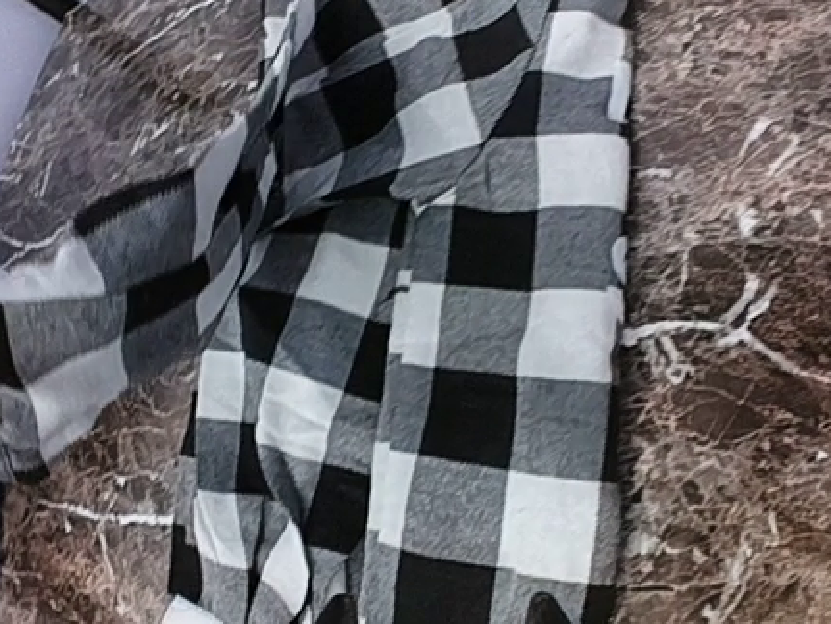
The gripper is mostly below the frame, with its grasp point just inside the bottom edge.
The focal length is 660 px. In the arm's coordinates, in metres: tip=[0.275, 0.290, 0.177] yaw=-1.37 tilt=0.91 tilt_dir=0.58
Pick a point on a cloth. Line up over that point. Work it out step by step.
Cloth: pixel (389, 260)
Going straight down, the gripper lands at: (621, 563)
Offset right in the picture ~ -0.099 m
Offset up in the picture ~ 0.140 m
Picture right, in the arm's axes = (cos(yaw), sin(yaw)) = (cos(-1.37), sin(-1.37)) = (0.199, -0.980)
Picture up, in the arm's axes = (-sin(yaw), cos(yaw)) = (0.980, 0.199)
Move = offset right * picture right + offset up * picture up = -0.099 * (0.199, -0.980) + 0.140 * (0.980, 0.199) = (0.117, 0.125) m
Target = tip + move = (0.275, 0.290) + (0.117, 0.125) = (0.392, 0.415) m
Distance to move = sqrt(0.117**2 + 0.125**2) = 0.171 m
Already lined up (within 0.02 m)? 0.171 >= 0.02, so no
